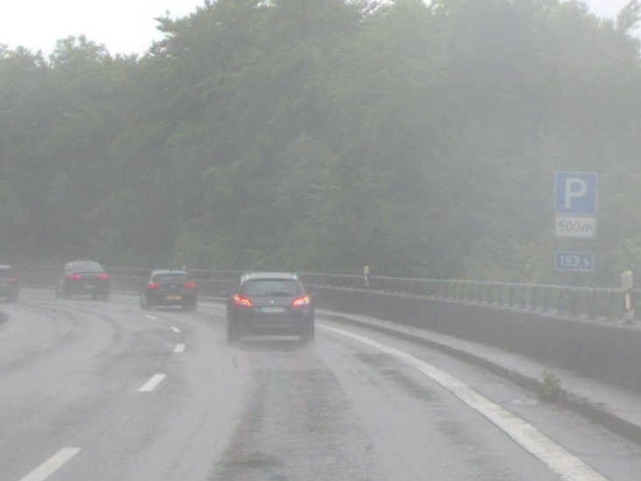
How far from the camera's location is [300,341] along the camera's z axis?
60.2 m

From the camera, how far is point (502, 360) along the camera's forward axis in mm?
42585

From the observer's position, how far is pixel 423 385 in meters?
42.7

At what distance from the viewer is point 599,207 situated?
42.6m

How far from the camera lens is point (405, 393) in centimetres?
4267

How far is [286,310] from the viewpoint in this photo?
197ft

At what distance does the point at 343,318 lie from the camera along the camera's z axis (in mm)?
60259
